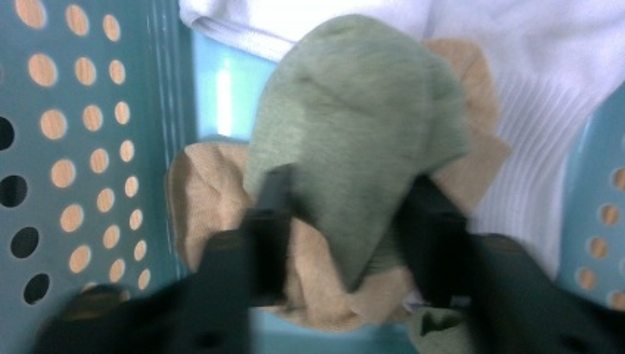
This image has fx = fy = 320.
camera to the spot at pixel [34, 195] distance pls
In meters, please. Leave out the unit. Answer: 0.089
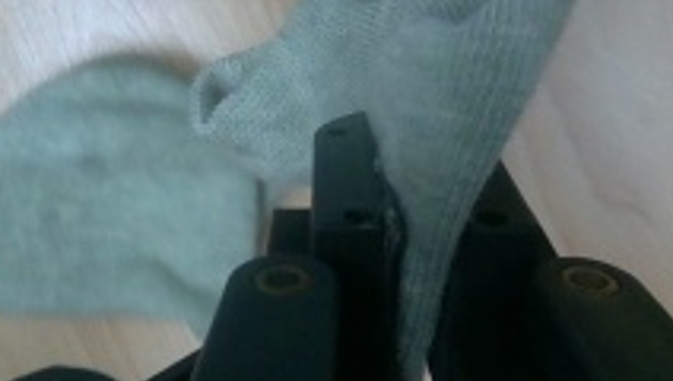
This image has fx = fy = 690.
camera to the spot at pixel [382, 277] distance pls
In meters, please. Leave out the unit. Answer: 0.078
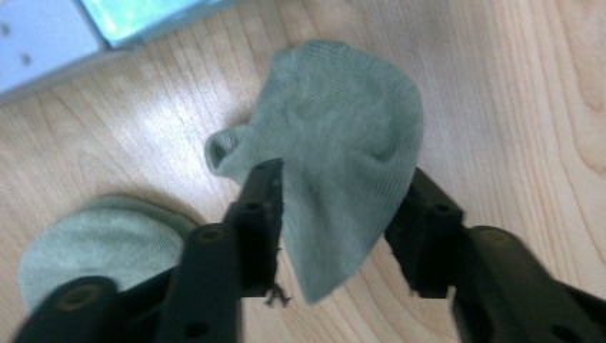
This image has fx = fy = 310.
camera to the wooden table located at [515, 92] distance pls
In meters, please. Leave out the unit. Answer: 0.141
